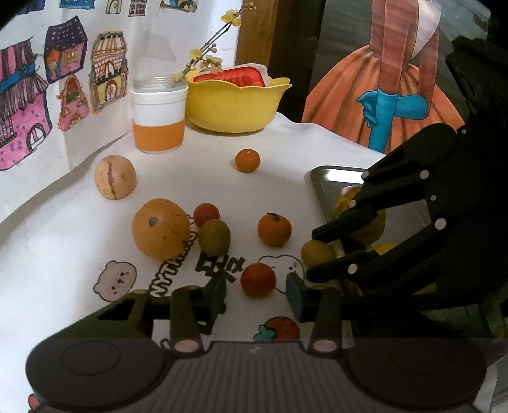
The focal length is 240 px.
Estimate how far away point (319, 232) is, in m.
0.187
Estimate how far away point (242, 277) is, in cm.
16.1
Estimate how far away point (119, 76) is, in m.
0.226
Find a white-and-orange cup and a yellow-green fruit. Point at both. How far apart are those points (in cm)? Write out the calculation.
White-and-orange cup: pixel (157, 99), depth ≈ 25.5 cm
Yellow-green fruit: pixel (214, 235), depth ≈ 17.9 cm
Difference across the image ≈ 19.1 cm
Depth difference = 25.5 − 17.9 = 7.6 cm
Straight-line distance = √(difference across the image² + depth difference²) = √(19.1² + 7.6²) = 20.6 cm
